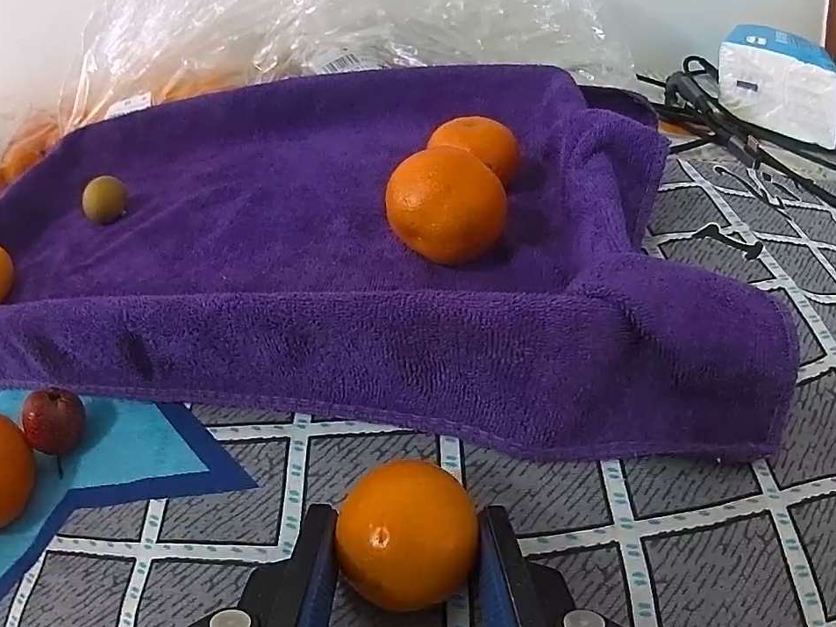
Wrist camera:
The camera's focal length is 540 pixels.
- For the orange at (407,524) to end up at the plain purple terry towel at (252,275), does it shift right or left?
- left
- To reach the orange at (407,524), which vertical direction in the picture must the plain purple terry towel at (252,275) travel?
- down
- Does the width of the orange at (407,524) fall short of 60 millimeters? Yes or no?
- yes
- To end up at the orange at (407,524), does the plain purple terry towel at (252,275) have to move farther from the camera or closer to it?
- closer
